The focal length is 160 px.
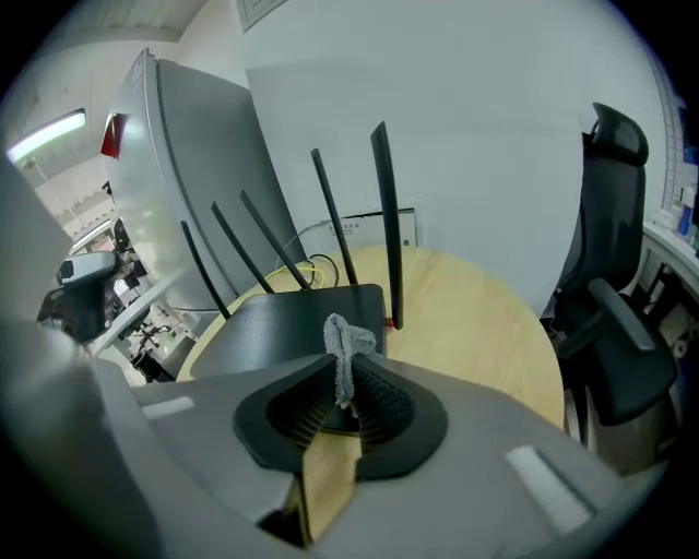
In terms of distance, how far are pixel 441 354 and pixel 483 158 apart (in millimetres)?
404

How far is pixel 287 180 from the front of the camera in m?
0.459

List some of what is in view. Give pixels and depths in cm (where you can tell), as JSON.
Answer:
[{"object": "small grey cloth", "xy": [346, 353], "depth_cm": 10.3}, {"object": "black office chair", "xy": [617, 285]}]

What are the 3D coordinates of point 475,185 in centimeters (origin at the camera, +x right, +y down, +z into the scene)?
(28.7, -20.7, 29.4)

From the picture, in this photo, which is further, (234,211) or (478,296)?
(234,211)

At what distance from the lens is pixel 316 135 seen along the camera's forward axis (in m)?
0.355

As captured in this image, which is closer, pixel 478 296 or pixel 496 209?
pixel 478 296

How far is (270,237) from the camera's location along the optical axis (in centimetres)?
23.2

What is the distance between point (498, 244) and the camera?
1.115ft

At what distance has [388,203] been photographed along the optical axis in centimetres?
12.2

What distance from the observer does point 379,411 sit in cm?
7.0

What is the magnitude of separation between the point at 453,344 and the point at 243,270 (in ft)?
1.847

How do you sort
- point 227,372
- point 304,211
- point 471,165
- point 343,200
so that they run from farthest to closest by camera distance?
point 304,211 → point 343,200 → point 471,165 → point 227,372

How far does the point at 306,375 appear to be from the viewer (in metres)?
0.074

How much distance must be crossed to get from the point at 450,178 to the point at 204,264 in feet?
2.073

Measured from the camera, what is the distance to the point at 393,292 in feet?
0.526

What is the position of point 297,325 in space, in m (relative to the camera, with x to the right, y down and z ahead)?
(-0.063, 0.061, 0.190)

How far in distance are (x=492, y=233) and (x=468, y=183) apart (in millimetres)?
140
